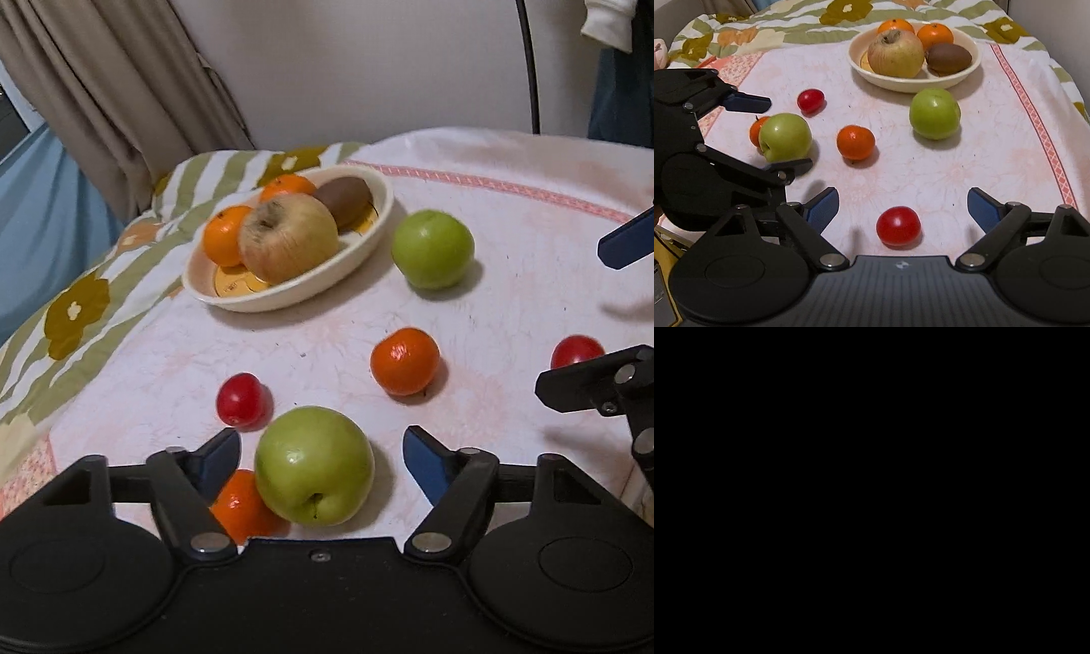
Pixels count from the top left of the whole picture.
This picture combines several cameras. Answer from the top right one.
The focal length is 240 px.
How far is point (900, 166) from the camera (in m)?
0.230
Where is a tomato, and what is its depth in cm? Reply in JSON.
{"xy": [898, 226], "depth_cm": 16.5}
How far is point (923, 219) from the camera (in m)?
0.193
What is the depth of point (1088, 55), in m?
0.691
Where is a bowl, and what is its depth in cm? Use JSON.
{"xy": [976, 63], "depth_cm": 29.5}
